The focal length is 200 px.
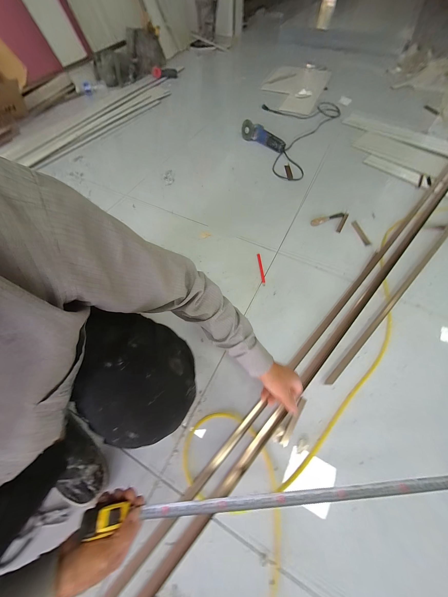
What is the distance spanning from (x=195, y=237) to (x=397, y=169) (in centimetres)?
111.1

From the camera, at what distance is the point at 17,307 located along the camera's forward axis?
136 millimetres

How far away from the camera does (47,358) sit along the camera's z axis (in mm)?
168

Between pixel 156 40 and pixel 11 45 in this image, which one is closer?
pixel 11 45

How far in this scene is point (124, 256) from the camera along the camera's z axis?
0.223 meters

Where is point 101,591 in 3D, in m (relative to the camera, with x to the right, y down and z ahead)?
(-0.242, 0.582, 0.395)

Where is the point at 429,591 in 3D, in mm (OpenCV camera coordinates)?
(409, 583, 396)

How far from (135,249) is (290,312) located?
22.66 inches

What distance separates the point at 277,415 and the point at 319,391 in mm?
144

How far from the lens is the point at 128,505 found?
342mm

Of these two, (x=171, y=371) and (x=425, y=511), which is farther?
(x=425, y=511)

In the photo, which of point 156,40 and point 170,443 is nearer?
point 170,443

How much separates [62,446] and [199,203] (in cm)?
102.5

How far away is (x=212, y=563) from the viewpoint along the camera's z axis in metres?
0.419

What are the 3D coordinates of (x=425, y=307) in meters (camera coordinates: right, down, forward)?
(0.693, 0.030, 0.685)

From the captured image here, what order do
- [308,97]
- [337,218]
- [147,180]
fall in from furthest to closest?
[308,97] → [147,180] → [337,218]

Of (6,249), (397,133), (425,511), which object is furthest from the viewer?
(397,133)

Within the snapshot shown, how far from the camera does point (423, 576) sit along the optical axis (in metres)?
0.407

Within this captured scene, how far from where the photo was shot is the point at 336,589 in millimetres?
398

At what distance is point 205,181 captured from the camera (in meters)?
1.051

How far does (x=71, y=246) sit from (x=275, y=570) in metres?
0.705

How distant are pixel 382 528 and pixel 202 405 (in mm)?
482

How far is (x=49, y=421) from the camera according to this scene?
21.0cm
